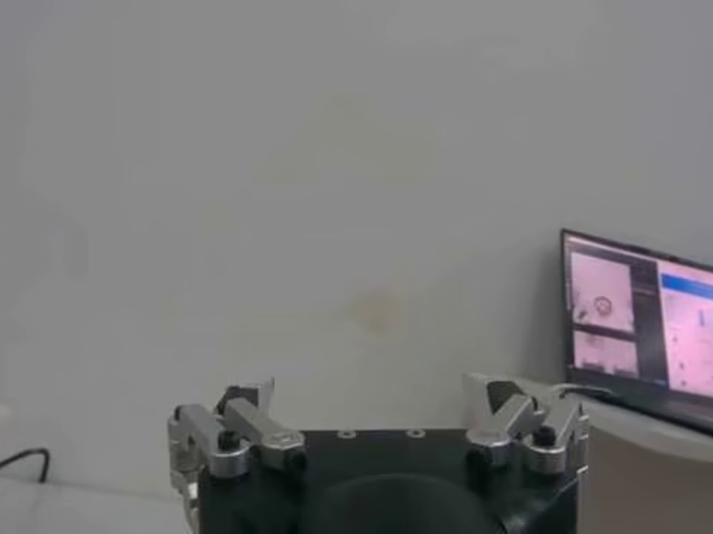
[request] From where this photo was taken, how far away is point column 511, row 224?
[reply] 75.7 cm.
[request] depth of point column 442, row 466
[reply] 14.6 cm.
[request] So how far away from us is point column 658, row 375 in this picture?
[reply] 70.8 cm.
